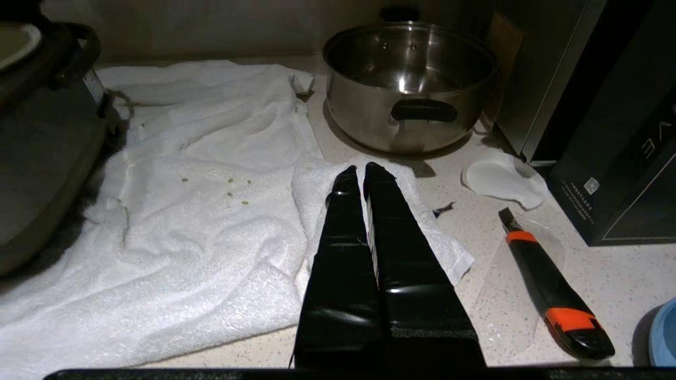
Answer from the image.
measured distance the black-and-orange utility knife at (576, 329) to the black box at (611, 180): 177 millimetres
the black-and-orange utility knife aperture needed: 37 millimetres
